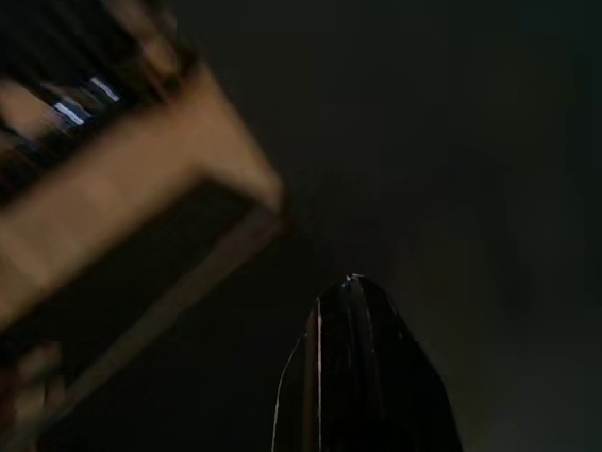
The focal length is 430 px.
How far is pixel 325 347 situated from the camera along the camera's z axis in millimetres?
82

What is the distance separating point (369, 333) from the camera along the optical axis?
3.30 inches

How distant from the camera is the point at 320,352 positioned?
0.265ft

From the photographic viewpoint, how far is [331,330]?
8.5 cm
